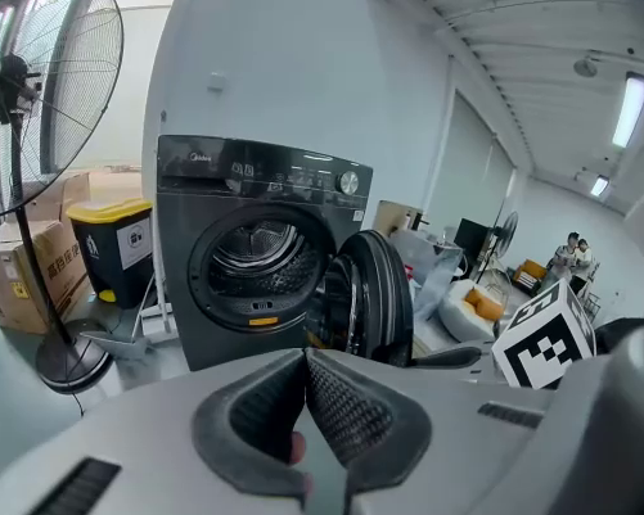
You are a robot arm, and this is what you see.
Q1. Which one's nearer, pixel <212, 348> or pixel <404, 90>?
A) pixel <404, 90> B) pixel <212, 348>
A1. B) pixel <212, 348>

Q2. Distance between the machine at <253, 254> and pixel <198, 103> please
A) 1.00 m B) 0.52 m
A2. A) 1.00 m

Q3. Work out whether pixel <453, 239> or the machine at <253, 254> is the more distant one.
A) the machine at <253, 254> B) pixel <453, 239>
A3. B) pixel <453, 239>

